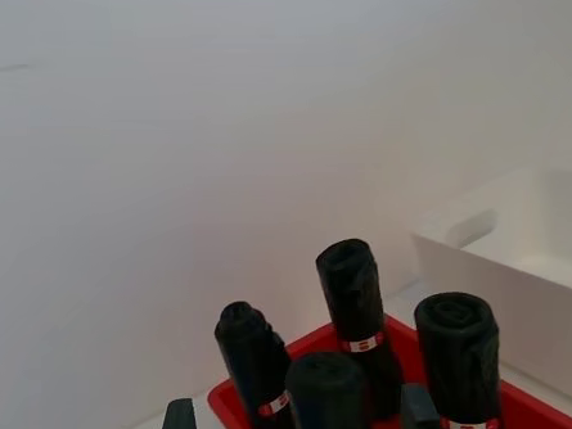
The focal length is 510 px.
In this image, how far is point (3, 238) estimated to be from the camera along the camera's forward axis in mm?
409

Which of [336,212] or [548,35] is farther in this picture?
[548,35]

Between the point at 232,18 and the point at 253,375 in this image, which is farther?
the point at 232,18

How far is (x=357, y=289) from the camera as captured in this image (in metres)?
0.369

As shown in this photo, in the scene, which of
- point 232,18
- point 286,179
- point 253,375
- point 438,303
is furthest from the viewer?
point 286,179

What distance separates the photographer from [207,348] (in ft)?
1.706

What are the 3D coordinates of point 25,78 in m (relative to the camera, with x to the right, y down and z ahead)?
(-0.204, -0.106, 0.396)

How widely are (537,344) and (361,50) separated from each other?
0.323m

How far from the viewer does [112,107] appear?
1.407ft

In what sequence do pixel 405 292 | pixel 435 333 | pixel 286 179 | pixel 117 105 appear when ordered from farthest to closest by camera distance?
pixel 405 292 > pixel 286 179 > pixel 117 105 > pixel 435 333

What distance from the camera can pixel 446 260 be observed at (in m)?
0.471

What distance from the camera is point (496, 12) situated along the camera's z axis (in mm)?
596

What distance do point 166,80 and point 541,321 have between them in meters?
0.368

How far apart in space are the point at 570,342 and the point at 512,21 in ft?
1.313

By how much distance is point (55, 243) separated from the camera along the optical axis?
1.407 feet

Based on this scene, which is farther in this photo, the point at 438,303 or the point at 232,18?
the point at 232,18

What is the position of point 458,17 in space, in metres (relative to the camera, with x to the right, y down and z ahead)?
(0.190, -0.217, 0.572)

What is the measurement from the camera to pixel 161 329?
49.1 cm

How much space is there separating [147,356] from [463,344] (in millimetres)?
327

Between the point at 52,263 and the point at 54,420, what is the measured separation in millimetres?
155

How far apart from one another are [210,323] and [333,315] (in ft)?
0.562

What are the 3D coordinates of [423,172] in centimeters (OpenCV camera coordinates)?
(16.1, -4.8, 60.0)

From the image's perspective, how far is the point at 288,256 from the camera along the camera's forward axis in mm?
540
